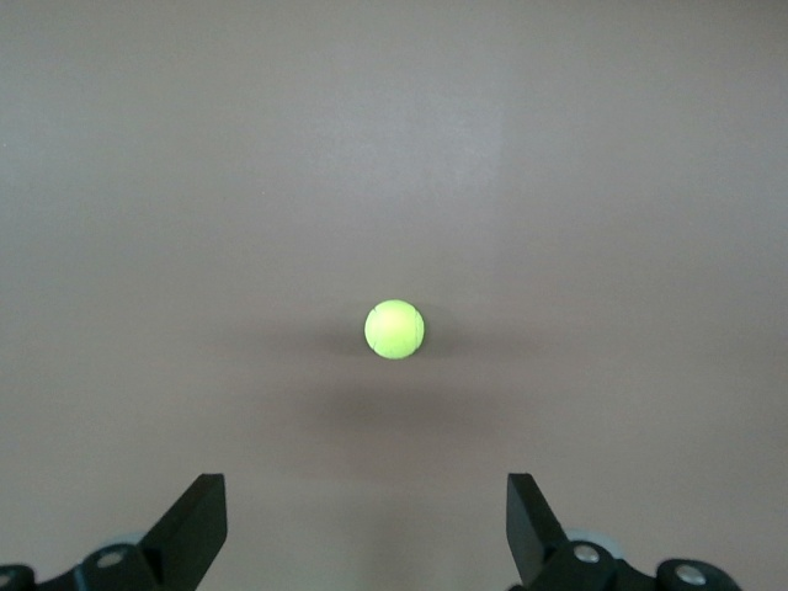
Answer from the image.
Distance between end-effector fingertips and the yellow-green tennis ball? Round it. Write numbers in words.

thirty-six centimetres

